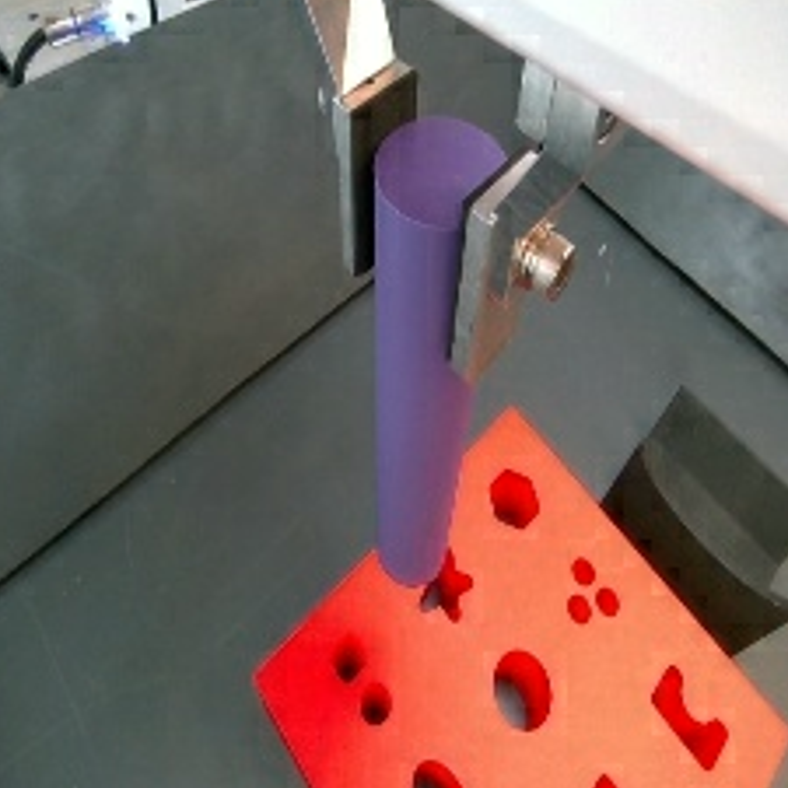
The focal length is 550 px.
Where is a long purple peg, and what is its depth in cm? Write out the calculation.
Location: (418, 411)
Endpoints: (439, 117), (439, 569)
Size in the image = 569 - 117 = 452 px
Real size ≈ 15.3 cm
Distance = focal length × real size / size in the image = 550 × 15.3 / 452 = 18.6 cm
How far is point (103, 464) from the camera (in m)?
0.394
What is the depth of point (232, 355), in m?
0.439
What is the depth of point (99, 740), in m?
0.337
